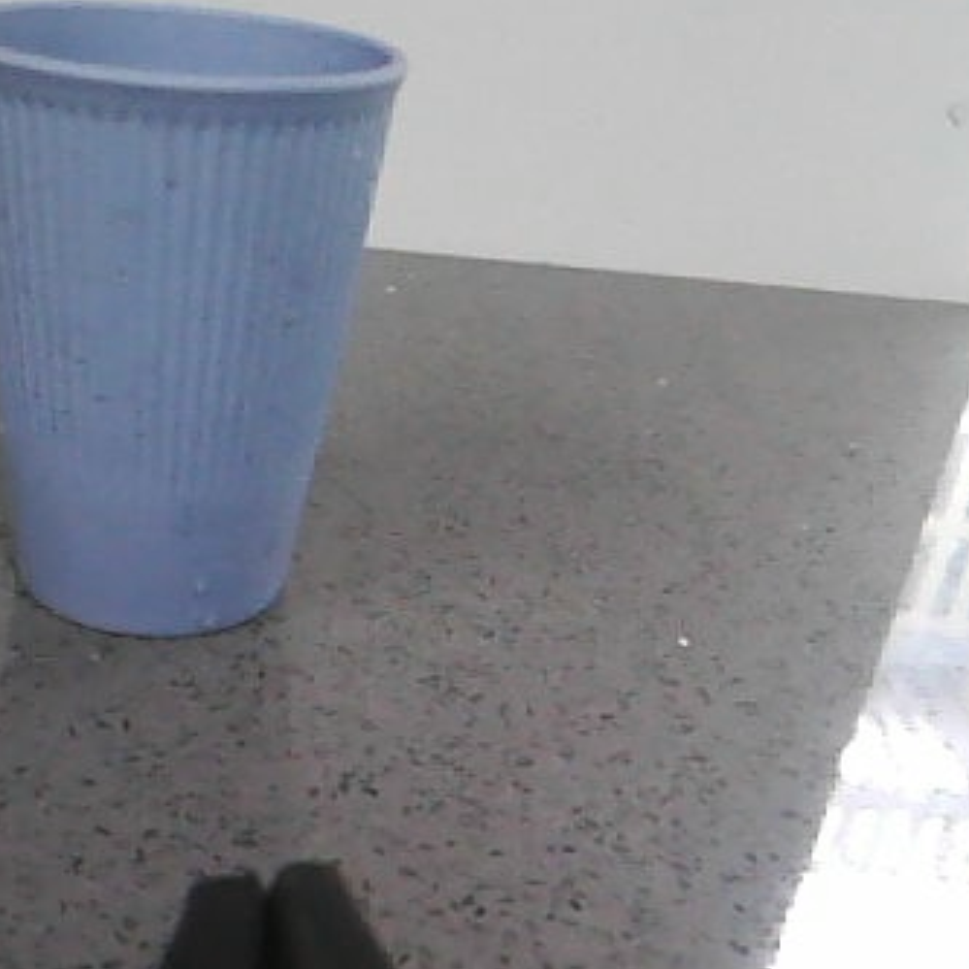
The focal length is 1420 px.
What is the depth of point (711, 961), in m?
0.214
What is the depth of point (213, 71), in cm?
28.8
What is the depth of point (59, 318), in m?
0.244
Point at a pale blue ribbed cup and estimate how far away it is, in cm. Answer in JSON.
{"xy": [167, 167], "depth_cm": 22.5}
